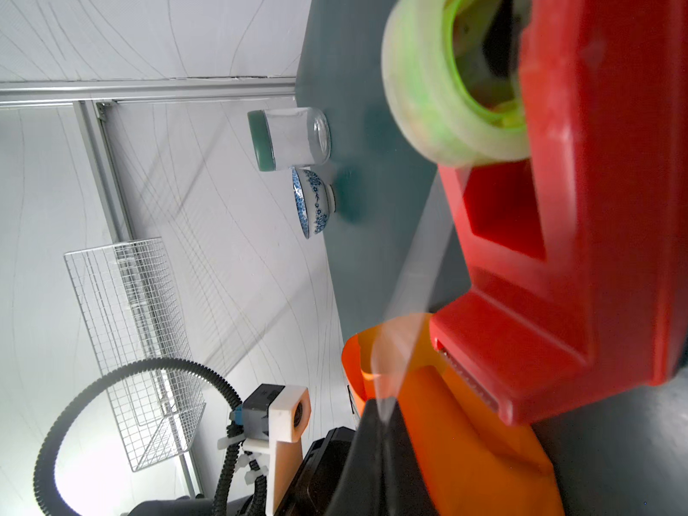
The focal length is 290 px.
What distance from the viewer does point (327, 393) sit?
80.2cm

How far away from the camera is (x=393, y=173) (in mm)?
270

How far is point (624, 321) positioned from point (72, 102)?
831 mm

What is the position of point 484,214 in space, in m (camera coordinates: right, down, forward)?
(0.048, -0.014, 0.093)

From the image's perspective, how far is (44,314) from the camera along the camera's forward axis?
64.0 centimetres

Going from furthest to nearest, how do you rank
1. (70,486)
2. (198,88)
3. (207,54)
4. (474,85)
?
(70,486)
(198,88)
(207,54)
(474,85)

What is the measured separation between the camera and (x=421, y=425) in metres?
0.132

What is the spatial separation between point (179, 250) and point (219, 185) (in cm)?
15.8

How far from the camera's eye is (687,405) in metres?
0.086

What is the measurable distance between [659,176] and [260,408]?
26.5 centimetres

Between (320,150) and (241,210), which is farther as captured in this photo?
(241,210)

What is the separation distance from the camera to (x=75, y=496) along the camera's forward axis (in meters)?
0.695

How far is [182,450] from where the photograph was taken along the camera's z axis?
0.700 metres

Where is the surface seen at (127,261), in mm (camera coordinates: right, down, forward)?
(-432, 5, 642)

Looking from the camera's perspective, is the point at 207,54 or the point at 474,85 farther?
the point at 207,54

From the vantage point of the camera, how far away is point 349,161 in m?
0.397

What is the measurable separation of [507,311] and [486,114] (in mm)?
64

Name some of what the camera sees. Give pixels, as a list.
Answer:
- tape strip (416,286)
